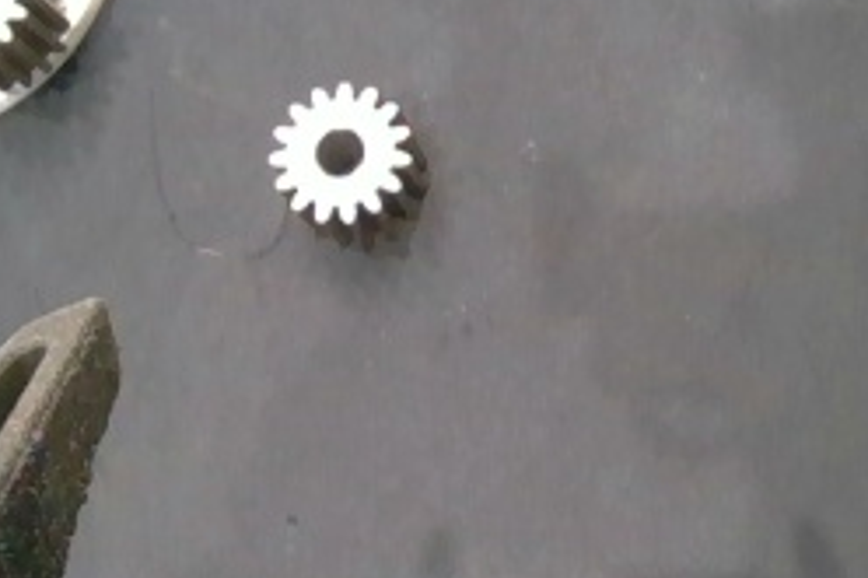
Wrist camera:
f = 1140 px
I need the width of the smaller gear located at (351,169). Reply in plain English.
The width across the smaller gear located at (351,169) works out to 40 mm.
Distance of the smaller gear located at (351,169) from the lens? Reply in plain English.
In camera coordinates, the smaller gear located at (351,169) has a depth of 334 mm.
